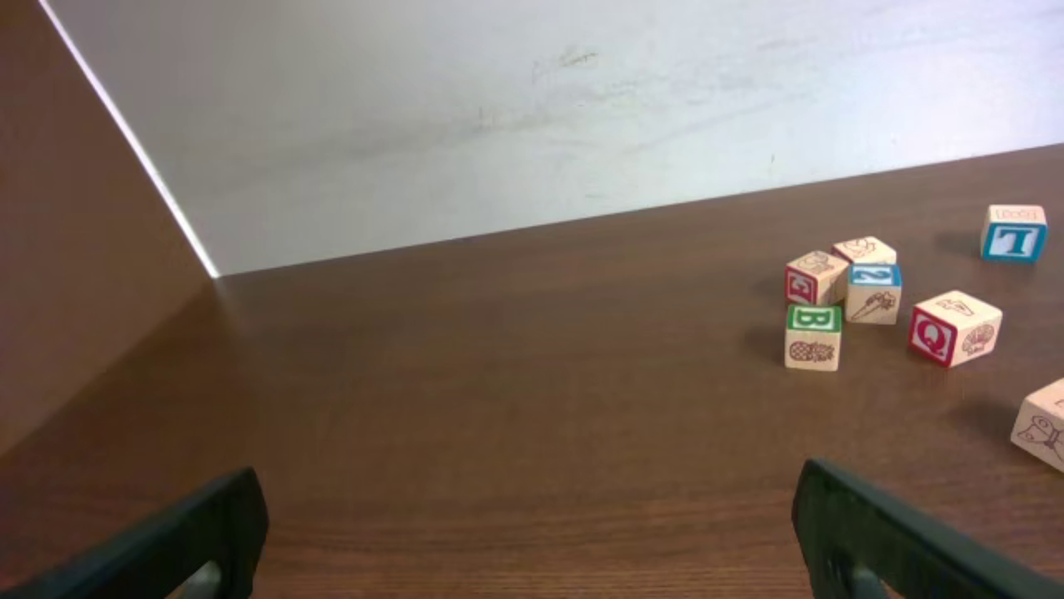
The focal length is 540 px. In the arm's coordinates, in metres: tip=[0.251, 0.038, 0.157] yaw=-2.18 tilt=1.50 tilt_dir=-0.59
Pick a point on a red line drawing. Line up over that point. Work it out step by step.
Red line drawing: at (981, 335)
Spot straight below the gripper: below the picture
Offset right in the picture ≈ 0.235 m
Offset up in the picture ≈ 0.194 m
Picture right, in the arm's axes = (cos(yaw), sin(yaw)) = (cos(-2.18), sin(-2.18)) = (-0.572, -0.820)
Picture up, in the arm's axes = (-sin(yaw), cos(yaw)) = (0.820, -0.572)
Move = offset right × picture right + offset up × picture up = 0.235 × (-0.572, -0.820) + 0.194 × (0.820, -0.572) = (0.025, -0.304) m
Goal = tip + move = (0.251, 0.038) + (0.025, -0.304) = (0.276, -0.266) m
Distance to move = √(0.025² + (-0.304)²) = 0.305 m
Lined up before moving (within 0.02 m)? 0.305 ≥ 0.02, so no
